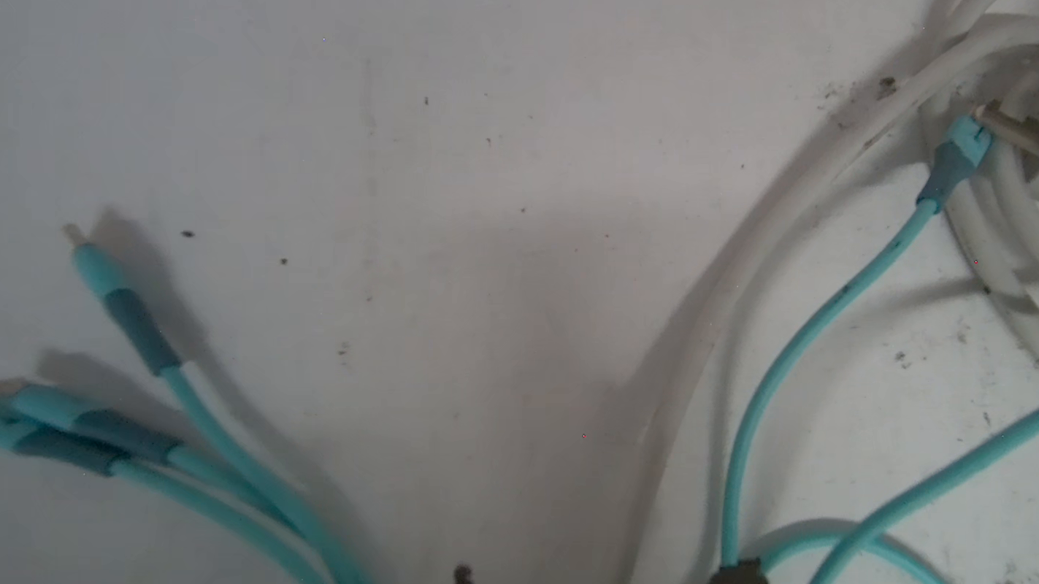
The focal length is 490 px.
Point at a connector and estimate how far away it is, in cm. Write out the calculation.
Pixel: (959, 155)
Edges: (931, 201), (978, 123)
Size in pixels = √((978 − 931)² + (201 − 123)²) = 91 px
True size ≈ 2.4 cm
Distance from the camera = focal length × true size ÷ size in pixels = 490 × 2.4 ÷ 91 = 12.9 cm
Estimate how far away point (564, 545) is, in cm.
11.4
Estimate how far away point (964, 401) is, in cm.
12.5
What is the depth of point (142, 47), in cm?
12.7
